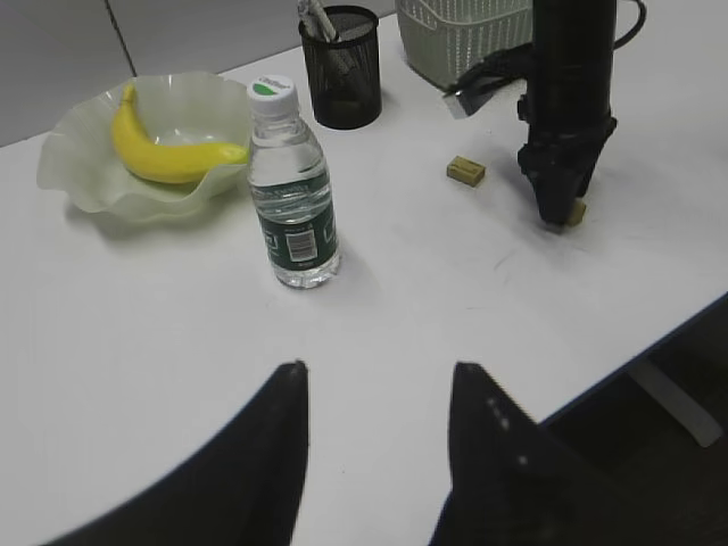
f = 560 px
Q: If the arm is centered on the bottle at pixel (x=289, y=184) and needs to be centered on the yellow eraser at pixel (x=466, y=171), does it move right or left in the camera view? Return JSON.
A: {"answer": "right"}
Q: From the camera's view, to catch the bottle at pixel (x=289, y=184) before it topples sideways into the yellow eraser, put the support on its left or right side? Return JSON.
A: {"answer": "right"}
